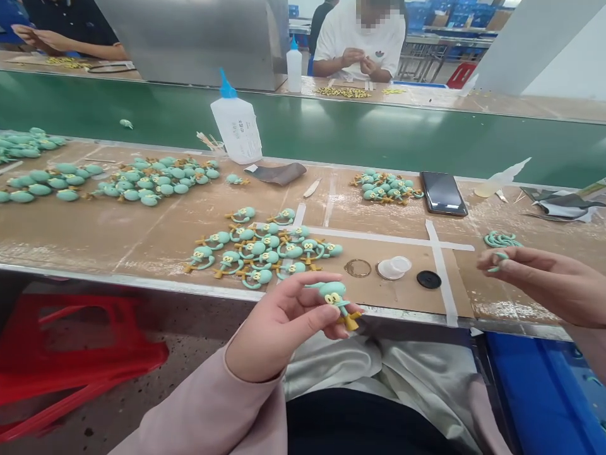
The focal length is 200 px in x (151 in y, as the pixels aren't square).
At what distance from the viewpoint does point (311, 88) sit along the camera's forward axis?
90.6cm

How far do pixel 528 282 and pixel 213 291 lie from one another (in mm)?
385

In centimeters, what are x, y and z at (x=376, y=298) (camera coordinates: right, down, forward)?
(10.6, 13.4, 28.1)

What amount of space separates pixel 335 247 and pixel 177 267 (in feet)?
0.805

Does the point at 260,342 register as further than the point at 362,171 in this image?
No

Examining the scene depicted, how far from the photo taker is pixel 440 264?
315mm

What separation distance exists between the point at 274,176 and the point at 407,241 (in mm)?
326

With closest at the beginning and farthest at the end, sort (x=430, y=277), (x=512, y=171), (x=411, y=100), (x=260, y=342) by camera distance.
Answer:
(x=260, y=342) → (x=430, y=277) → (x=512, y=171) → (x=411, y=100)

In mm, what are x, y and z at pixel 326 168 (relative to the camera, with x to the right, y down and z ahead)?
(60, -194, 492)

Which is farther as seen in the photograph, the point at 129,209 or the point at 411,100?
the point at 411,100

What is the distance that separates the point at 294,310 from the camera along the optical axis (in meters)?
0.198

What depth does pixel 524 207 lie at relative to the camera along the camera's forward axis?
1.339ft

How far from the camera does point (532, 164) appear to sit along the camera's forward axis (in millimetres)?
1403

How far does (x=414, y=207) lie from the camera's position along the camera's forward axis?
40.8 centimetres

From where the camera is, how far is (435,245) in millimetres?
338

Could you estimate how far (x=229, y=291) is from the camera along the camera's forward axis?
0.294 m

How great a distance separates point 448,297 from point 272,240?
29.0 centimetres

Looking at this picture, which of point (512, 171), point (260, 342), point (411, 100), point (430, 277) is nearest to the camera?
point (260, 342)

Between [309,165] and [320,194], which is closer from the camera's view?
[320,194]

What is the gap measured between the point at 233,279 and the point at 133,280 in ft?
0.477

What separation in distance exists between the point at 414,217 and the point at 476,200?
18.2cm

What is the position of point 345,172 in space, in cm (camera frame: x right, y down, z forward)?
(10.5, -17.6, 48.1)

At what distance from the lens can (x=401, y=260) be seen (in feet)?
0.897
